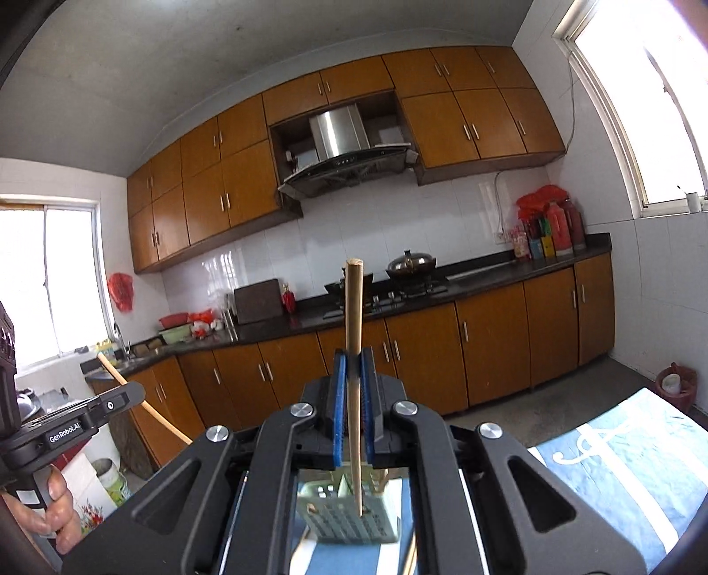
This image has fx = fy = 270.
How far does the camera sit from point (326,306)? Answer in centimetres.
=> 184.5 cm.
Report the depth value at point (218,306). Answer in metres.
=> 1.992 m.
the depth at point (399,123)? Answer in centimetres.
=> 170.8 cm.
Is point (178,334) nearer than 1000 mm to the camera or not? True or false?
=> False.
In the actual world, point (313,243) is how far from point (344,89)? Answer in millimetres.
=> 1117 mm.
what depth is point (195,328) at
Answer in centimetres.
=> 195.8 cm.
